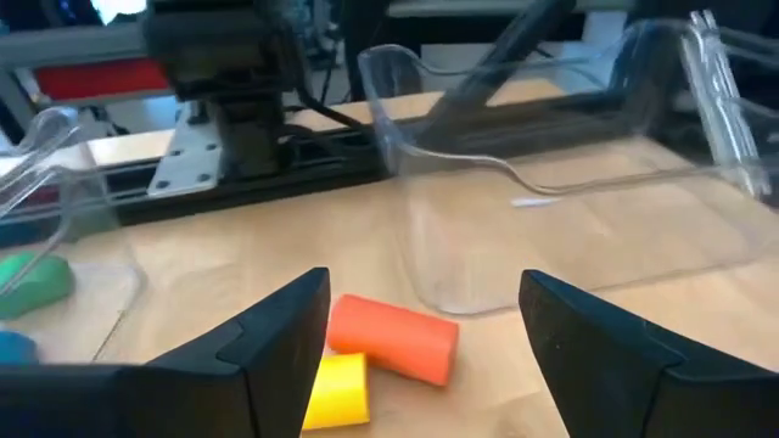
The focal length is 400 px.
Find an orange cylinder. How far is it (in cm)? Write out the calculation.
Pixel: (404, 338)
Opposite edges: (383, 367), (401, 308)
Size in pixels = √((401 − 383)² + (367 − 308)²) = 62 px
Real size ≈ 3.0 cm
Distance from the camera = focal length × real size / size in pixels = 400 × 3.0 / 62 = 19.4 cm
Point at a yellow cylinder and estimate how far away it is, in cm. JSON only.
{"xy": [338, 394], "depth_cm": 16.5}
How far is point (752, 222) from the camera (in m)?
0.263
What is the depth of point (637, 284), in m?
0.230
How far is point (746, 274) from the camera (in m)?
0.229
